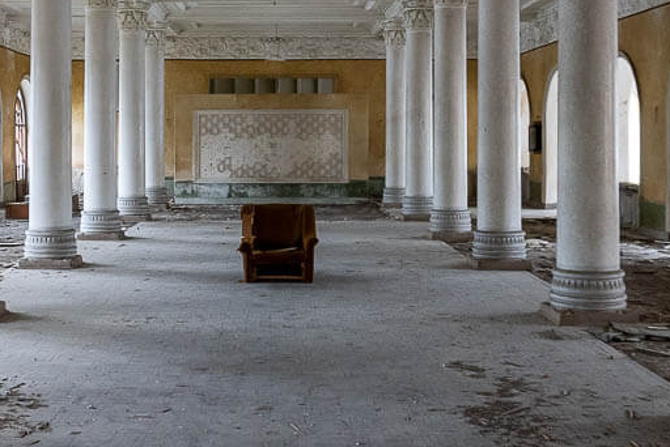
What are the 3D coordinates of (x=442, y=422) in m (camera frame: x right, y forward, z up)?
(0.66, 5.62, -1.23)

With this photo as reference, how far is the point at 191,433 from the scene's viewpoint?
5.30 meters

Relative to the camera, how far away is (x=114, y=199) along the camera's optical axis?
1632cm

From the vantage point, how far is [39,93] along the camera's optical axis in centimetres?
1186

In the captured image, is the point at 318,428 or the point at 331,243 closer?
the point at 318,428

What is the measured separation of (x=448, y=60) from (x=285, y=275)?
6.21 metres

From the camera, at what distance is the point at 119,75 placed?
20.3 m

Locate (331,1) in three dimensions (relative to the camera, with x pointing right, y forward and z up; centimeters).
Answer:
(-9, 2111, 534)

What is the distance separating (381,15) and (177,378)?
1798 cm

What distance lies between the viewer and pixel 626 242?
651 inches

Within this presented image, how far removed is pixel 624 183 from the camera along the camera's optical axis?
64.1ft

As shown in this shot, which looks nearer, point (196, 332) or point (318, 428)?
point (318, 428)

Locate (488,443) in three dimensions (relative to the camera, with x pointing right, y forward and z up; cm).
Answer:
(88, 524, -127)

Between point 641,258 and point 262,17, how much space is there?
514 inches

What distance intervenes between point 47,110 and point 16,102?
14344mm

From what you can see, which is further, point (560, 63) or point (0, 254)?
point (0, 254)

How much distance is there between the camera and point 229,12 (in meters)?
23.0

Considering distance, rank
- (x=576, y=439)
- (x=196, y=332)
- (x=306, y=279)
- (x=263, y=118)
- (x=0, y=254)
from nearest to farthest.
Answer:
(x=576, y=439)
(x=196, y=332)
(x=306, y=279)
(x=0, y=254)
(x=263, y=118)

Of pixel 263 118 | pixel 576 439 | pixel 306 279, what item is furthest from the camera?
pixel 263 118

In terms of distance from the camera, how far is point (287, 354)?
7344 mm

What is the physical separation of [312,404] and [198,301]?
13.6ft

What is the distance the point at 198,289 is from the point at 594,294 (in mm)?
4541

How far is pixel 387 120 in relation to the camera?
2375cm
